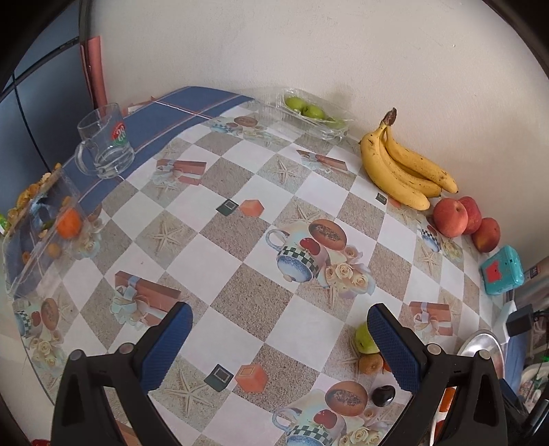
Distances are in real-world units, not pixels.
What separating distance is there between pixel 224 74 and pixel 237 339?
0.621m

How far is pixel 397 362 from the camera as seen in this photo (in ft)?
0.232

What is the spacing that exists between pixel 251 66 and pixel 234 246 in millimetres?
476

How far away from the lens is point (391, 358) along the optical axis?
0.251 ft

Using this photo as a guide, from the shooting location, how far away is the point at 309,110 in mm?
380

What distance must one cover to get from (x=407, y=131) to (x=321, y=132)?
20.5cm

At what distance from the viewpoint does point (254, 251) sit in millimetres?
241

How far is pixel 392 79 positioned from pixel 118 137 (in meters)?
0.511

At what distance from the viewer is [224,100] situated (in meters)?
0.435

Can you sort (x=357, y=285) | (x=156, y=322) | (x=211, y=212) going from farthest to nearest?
(x=211, y=212), (x=357, y=285), (x=156, y=322)

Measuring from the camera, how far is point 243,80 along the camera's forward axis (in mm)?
433

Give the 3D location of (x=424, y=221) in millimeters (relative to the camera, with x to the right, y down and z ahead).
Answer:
(265, -37, 315)

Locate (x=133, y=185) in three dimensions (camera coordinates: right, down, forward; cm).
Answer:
(-22.7, -8.8, 26.6)

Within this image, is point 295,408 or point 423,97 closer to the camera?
point 295,408

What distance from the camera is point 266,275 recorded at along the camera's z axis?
0.752 ft

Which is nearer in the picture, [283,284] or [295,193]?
[283,284]

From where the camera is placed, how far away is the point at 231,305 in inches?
8.14
